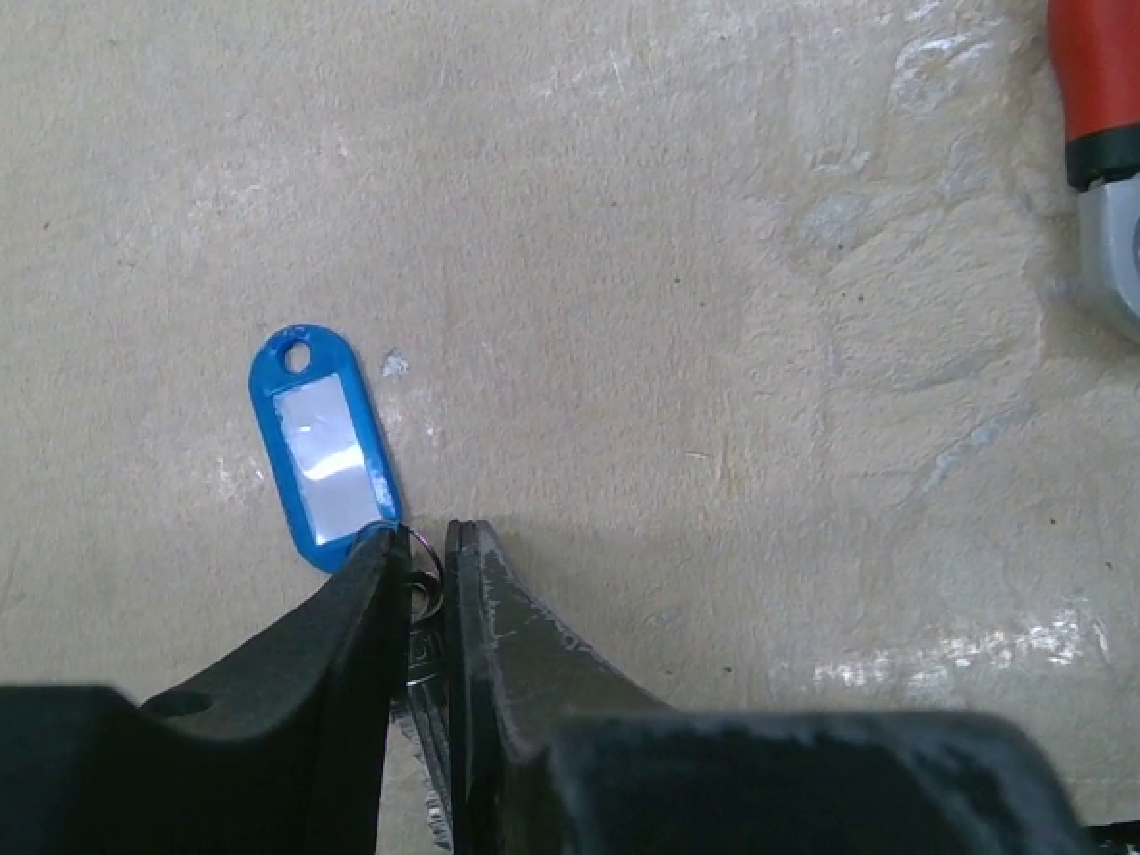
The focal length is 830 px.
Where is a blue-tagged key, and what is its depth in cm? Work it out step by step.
Pixel: (312, 411)
Endpoints: (271, 461), (378, 429)
Apparent size = sqrt((378 - 271)^2 + (461 - 429)^2) = 112 px
True size ≈ 2.2 cm
Distance from the camera = focal length * true size / apparent size = 830 * 2.2 / 112 = 16.3 cm
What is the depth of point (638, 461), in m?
0.148
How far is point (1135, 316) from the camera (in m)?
0.124
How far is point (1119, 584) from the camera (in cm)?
13.2
